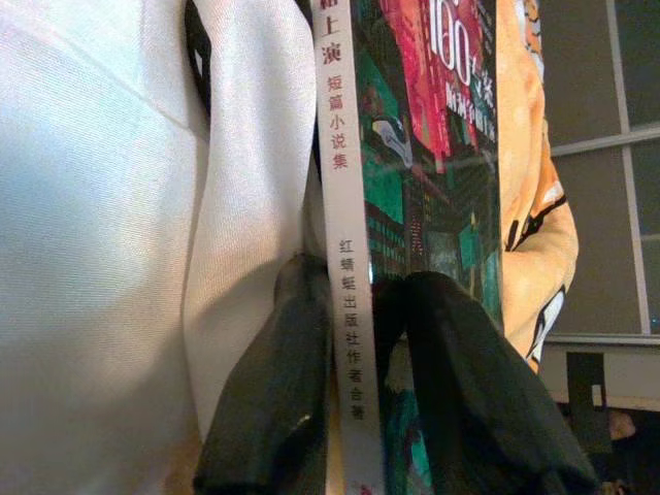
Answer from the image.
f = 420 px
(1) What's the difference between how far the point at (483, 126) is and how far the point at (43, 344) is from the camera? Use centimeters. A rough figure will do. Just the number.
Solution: 11
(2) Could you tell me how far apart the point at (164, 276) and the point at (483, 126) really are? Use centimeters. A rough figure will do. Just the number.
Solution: 14
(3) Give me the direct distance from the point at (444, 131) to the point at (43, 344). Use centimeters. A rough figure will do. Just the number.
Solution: 12
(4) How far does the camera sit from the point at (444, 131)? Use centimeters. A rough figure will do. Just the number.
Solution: 14
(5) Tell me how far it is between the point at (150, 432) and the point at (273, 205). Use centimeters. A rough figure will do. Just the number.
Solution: 5
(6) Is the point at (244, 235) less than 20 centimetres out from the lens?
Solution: Yep.
